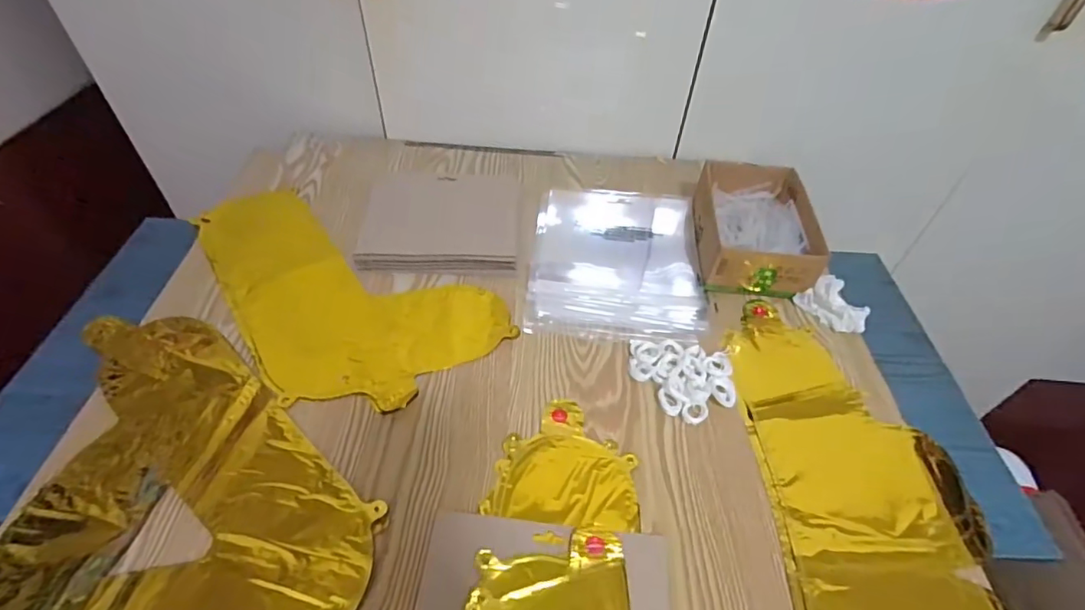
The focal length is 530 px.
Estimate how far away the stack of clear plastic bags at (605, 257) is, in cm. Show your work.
Edge pixels: (526, 295), (705, 295)
True size ≈ 22.6 cm
Apparent size = 705 - 526 = 179 px
Distance = focal length × true size / apparent size = 530 × 22.6 / 179 = 66.9 cm
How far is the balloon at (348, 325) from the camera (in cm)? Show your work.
Edge pixels: (203, 214), (488, 354)
True size ≈ 36.7 cm
Apparent size = √((488 - 203)² + (354 - 214)²) = 318 px
Distance = focal length × true size / apparent size = 530 × 36.7 / 318 = 61.2 cm
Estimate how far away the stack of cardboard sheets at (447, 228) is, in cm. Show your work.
Edge pixels: (362, 219), (518, 224)
True size ≈ 19.9 cm
Apparent size = √((518 - 362)² + (224 - 219)²) = 156 px
Distance = focal length × true size / apparent size = 530 × 19.9 / 156 = 67.6 cm
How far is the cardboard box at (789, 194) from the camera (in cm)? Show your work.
Edge pixels: (693, 233), (823, 234)
True size ≈ 16.5 cm
Apparent size = √((823 - 693)² + (234 - 233)²) = 130 px
Distance = focal length × true size / apparent size = 530 × 16.5 / 130 = 67.3 cm
